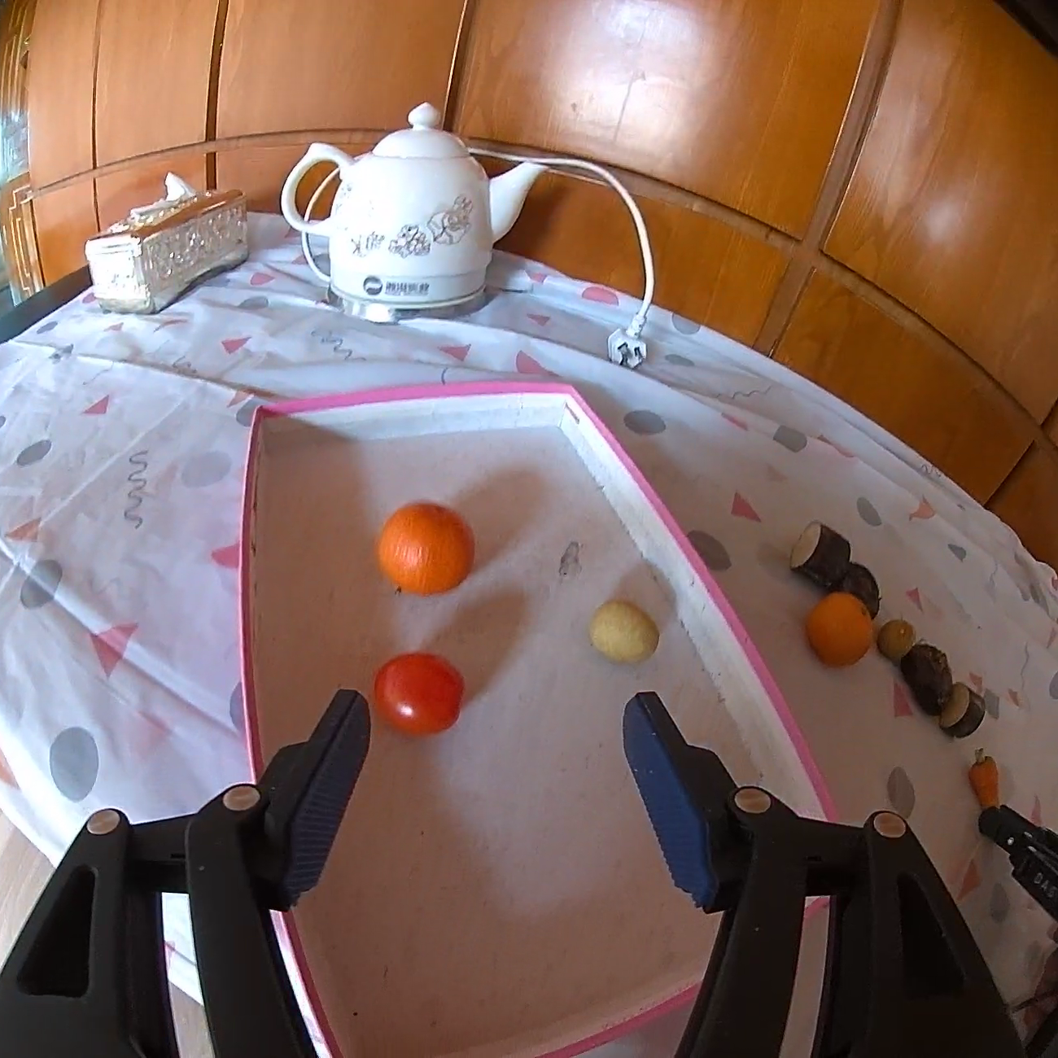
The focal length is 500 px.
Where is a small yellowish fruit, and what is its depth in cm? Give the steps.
Position in the image: (624, 633)
Edges: (594, 613), (653, 653)
Span in the image = sqrt((653 - 594)^2 + (653 - 613)^2) = 71 px
True span: about 2.9 cm
Distance from the camera = focal length * true span / span in the image = 500 * 2.9 / 71 = 20.4 cm
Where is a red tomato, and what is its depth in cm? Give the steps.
Position in the image: (417, 693)
Edges: (418, 652), (418, 735)
Span in the image = 735 - 652 = 83 px
True span: about 2.8 cm
Distance from the camera = focal length * true span / span in the image = 500 * 2.8 / 83 = 16.9 cm
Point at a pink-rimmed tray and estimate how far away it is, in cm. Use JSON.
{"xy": [693, 601], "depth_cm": 21.1}
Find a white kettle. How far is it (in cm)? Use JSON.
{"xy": [408, 232], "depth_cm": 32.0}
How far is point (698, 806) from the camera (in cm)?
7.2
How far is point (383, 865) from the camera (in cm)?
13.8
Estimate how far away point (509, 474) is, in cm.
26.5
